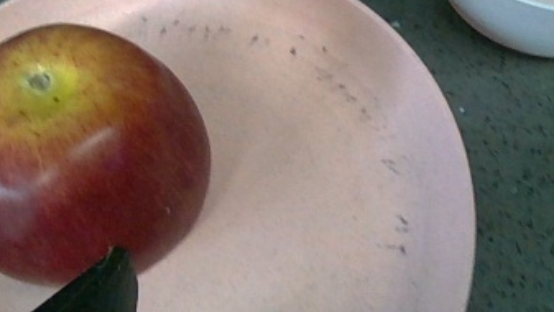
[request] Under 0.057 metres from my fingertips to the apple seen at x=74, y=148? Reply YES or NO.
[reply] NO
